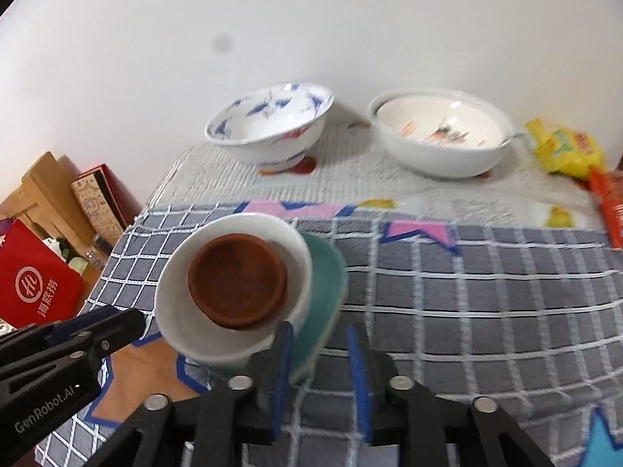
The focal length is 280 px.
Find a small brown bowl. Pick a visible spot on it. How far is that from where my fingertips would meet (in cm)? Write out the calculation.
Where the fingertips would meet: pixel (323, 336), depth ≈ 12.9 cm
Small brown bowl: pixel (238, 274), depth ≈ 20.8 cm
Forward = object depth - fingertip depth = 20.8 - 12.9 = 7.9 cm
Right of the fingertips ≈ -6.5 cm
Down from the fingertips ≈ -2.5 cm
Straight-line distance = sqrt(forward^2 + right^2 + down^2) = sqrt(7.9^2 + (-6.5)^2 + (-2.5)^2) = 10.5 cm
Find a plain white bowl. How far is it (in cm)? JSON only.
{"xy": [442, 133], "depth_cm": 36.8}
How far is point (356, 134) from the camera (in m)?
0.413
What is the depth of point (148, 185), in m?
0.589
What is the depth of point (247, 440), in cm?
6.4
